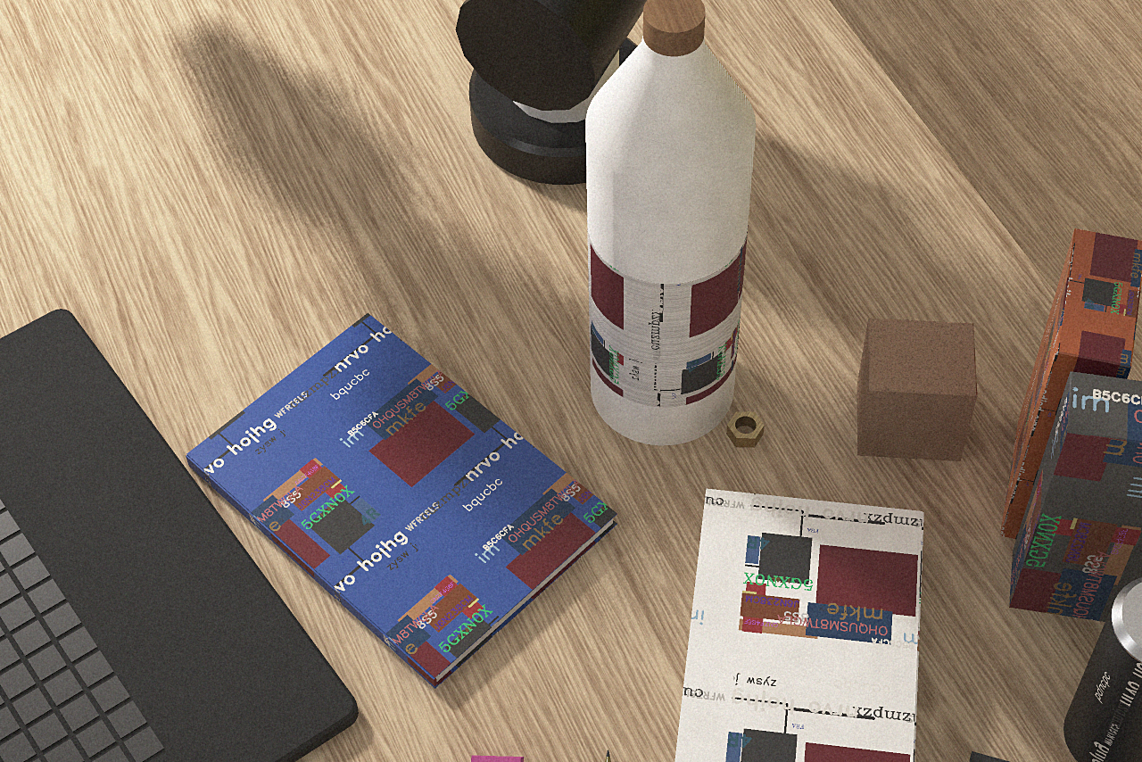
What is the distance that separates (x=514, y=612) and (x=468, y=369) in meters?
0.174

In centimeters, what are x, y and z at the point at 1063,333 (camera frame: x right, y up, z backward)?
(25.0, 2.4, -98.4)

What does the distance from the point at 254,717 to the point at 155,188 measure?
407mm

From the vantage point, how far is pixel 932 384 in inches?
43.43

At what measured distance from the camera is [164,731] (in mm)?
1048

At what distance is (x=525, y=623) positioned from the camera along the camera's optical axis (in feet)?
3.595

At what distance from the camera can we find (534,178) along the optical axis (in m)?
1.281

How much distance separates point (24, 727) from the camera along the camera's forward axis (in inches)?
41.36

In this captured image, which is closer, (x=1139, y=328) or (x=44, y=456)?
(x=44, y=456)

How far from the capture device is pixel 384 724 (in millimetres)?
1061

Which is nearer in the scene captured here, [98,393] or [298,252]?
[98,393]

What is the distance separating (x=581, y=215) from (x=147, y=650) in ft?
1.323

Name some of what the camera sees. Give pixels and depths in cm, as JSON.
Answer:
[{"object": "bottle", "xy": [667, 231], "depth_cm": 100.4}, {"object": "nut", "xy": [747, 421], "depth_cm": 116.8}]

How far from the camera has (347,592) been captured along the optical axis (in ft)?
3.594

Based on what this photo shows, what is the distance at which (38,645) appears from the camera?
107.9 cm

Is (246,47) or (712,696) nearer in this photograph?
(712,696)

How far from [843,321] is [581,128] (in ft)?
0.705

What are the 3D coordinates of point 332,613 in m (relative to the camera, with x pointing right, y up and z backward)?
(-0.135, -0.132, -1.102)
